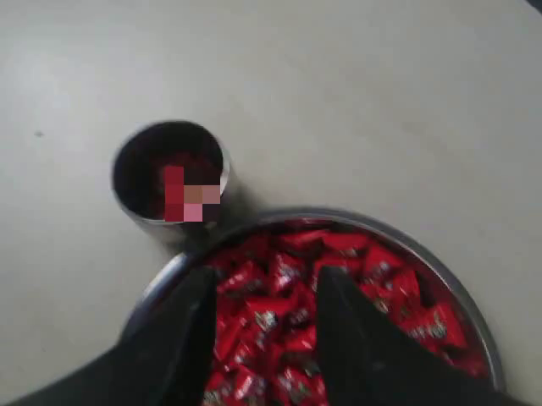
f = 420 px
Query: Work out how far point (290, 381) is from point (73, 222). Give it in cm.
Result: Approx. 18.9 centimetres
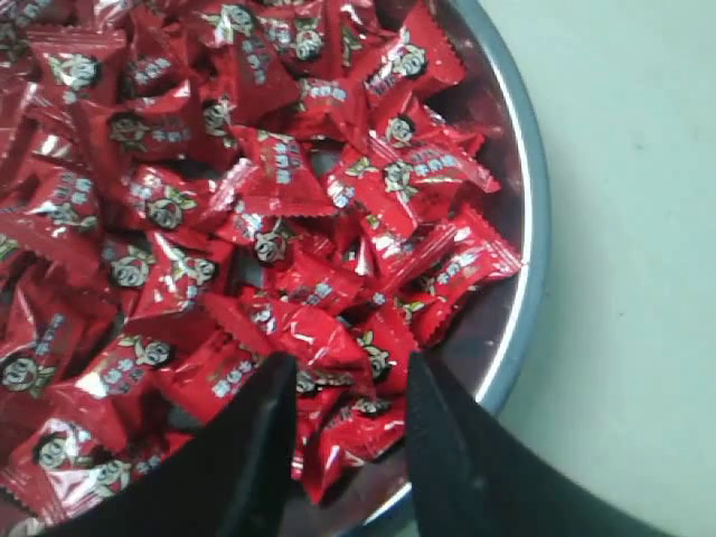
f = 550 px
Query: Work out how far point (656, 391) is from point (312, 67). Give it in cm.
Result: Approx. 17.3 centimetres
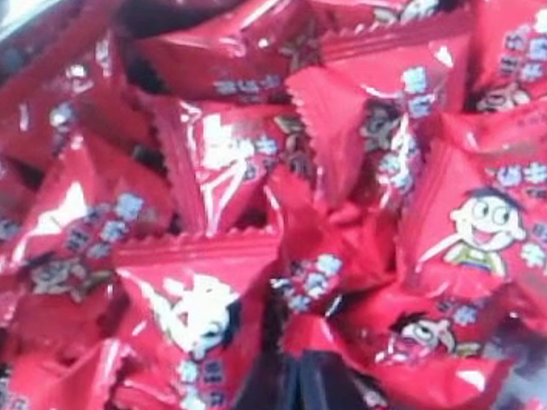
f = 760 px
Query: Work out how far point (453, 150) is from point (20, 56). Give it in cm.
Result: Approx. 8.0 centimetres
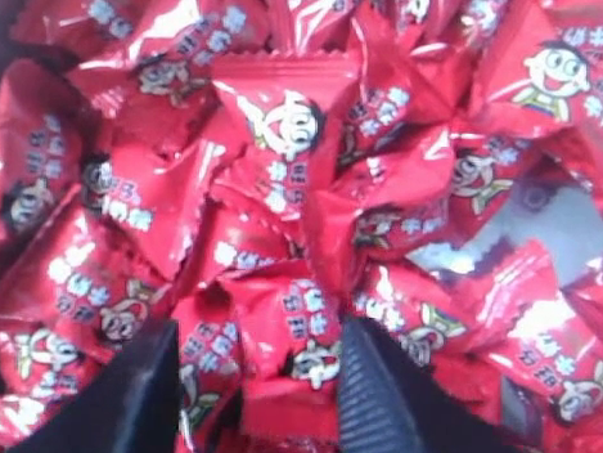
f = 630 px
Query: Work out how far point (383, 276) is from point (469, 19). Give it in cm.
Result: Approx. 5.4 centimetres
